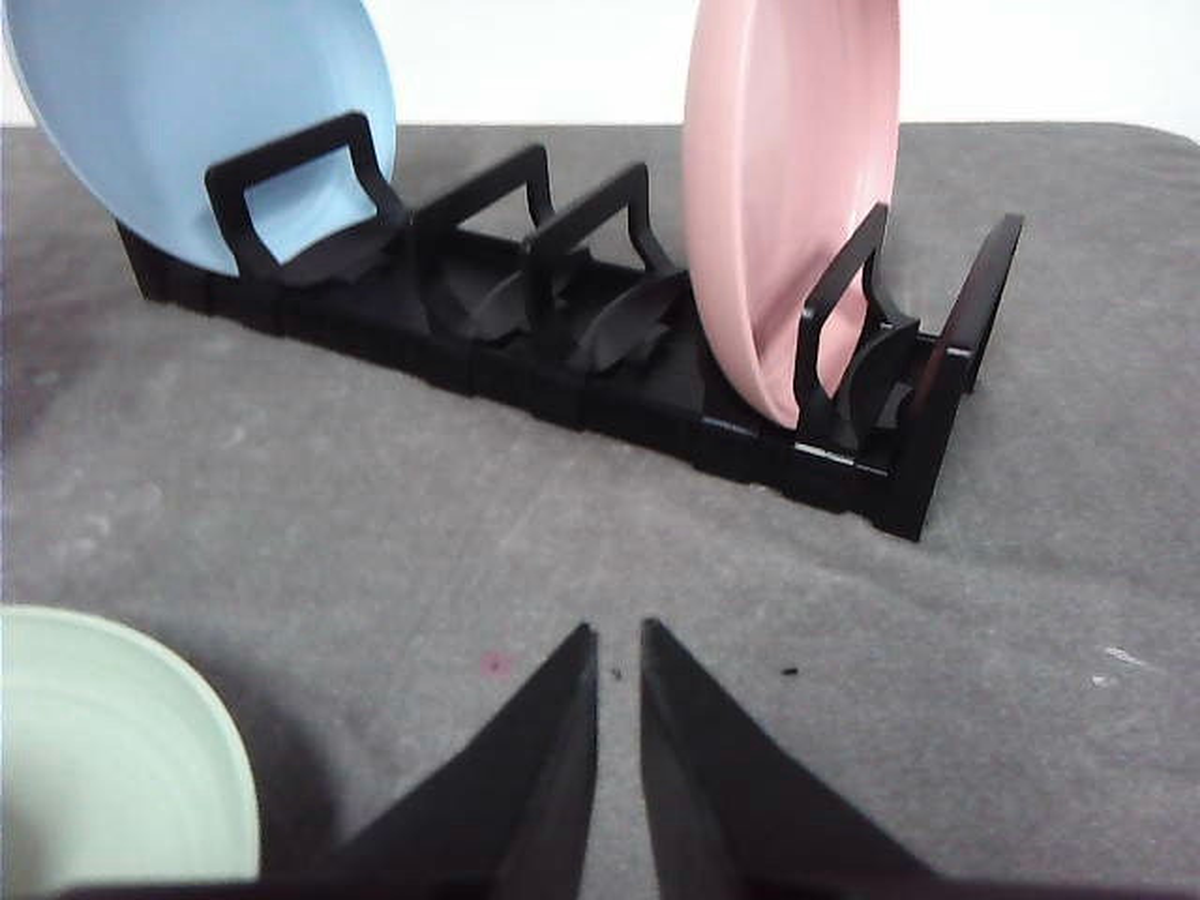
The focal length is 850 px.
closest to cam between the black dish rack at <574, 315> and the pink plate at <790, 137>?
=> The pink plate
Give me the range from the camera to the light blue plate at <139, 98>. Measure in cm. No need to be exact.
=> Around 40 cm
